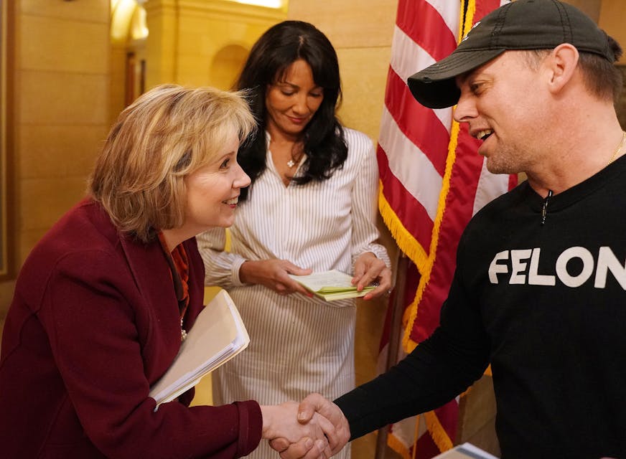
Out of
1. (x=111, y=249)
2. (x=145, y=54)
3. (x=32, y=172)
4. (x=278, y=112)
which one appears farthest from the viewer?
(x=145, y=54)

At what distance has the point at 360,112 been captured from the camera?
3236mm

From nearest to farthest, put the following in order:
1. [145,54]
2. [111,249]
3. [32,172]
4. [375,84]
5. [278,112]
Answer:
[111,249]
[278,112]
[375,84]
[32,172]
[145,54]

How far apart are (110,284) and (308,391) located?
1.30 m

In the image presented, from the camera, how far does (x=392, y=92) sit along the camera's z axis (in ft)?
9.26

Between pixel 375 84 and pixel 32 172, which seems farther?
pixel 32 172

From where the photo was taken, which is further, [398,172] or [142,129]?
[398,172]

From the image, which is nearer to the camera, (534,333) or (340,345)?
(534,333)

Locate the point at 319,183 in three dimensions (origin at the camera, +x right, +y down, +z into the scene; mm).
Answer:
(26, -174, 2578)

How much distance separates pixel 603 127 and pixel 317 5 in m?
2.12

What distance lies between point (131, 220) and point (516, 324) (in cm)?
92

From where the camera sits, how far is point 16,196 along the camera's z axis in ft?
21.1

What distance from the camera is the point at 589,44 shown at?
58.2 inches

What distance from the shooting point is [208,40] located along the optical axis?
9.52m

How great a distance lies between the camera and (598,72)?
4.90ft

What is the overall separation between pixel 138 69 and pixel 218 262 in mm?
10447

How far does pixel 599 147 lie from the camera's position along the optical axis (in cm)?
149

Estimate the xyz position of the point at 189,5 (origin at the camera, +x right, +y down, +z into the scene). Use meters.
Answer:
(-1.65, -2.99, 9.01)

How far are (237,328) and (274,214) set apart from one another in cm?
102

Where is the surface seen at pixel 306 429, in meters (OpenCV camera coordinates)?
(-0.02, 0.55, 1.84)

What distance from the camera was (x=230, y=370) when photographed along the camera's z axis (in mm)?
2621

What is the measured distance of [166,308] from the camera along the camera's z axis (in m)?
1.63

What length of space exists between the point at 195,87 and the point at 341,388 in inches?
55.6
